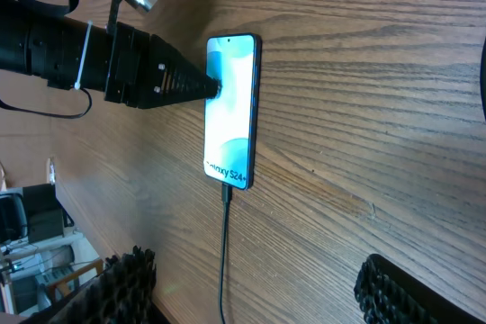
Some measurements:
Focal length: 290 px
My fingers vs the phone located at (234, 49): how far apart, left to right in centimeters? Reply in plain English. That's 3.0 cm left.
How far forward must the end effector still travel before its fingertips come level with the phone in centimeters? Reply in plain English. The phone is 24.2 cm ahead.
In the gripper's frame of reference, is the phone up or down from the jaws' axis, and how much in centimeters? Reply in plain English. A correction of 5.0 cm up.
